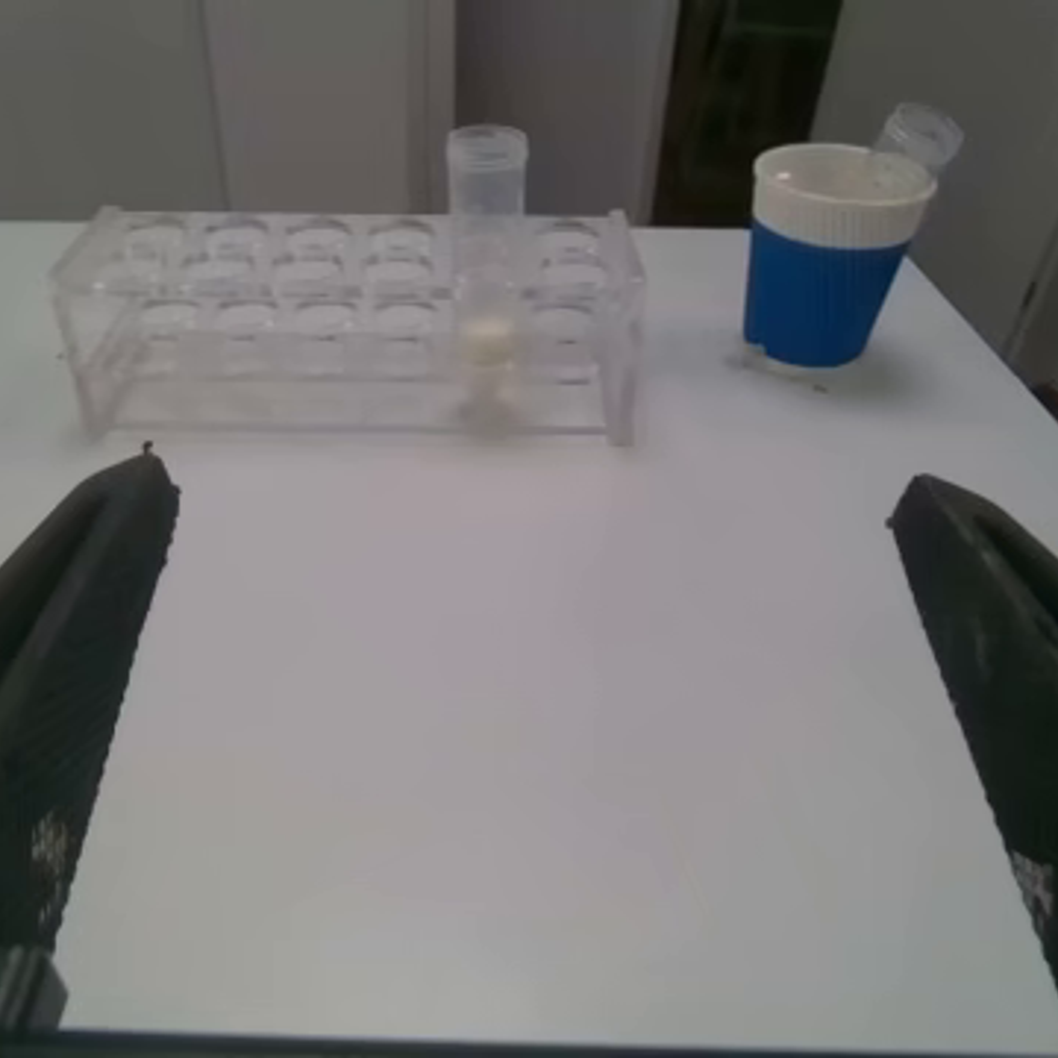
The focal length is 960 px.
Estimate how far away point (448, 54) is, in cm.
102.4
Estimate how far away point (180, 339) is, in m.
0.406
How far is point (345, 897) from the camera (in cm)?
25.3
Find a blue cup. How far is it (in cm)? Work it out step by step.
Position in the image: (844, 263)
Edge pixels: (832, 366), (848, 146)
Apparent span = sqrt((848 - 832)^2 + (366 - 146)^2) = 221 px
Real span: about 10.3 cm
Distance = focal length * real span / apparent span = 960 * 10.3 / 221 = 44.7 cm
